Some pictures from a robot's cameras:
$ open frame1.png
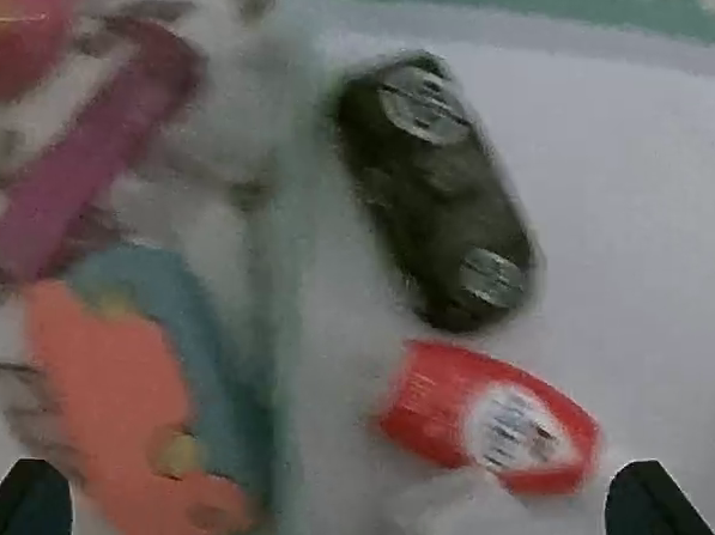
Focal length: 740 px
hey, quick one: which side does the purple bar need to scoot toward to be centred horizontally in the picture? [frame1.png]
right
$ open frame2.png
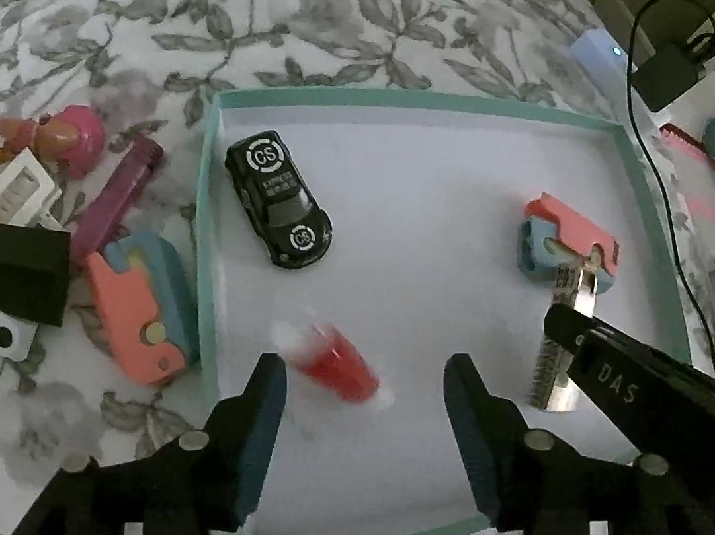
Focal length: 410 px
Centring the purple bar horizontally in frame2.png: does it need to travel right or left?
right
